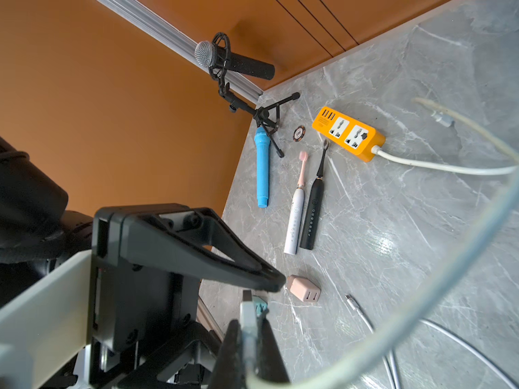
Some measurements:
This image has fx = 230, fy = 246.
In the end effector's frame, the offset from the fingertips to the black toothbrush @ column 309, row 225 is 12 centimetres to the right, 16 centimetres down and 32 centimetres forward.
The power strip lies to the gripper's right.
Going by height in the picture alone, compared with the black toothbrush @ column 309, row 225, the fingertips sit lower.
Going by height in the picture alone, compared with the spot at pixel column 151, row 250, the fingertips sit lower.
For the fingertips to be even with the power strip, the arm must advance 36 centimetres.
